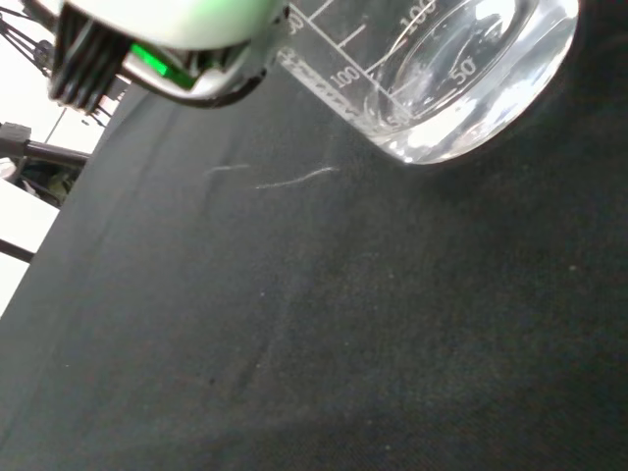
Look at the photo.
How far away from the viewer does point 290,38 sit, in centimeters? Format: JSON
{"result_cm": 14}
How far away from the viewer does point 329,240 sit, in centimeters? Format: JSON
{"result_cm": 19}
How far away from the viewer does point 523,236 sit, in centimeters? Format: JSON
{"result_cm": 13}
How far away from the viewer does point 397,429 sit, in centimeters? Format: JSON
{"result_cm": 13}
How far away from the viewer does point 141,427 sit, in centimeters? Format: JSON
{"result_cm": 22}
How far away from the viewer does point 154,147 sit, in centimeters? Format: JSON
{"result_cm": 45}
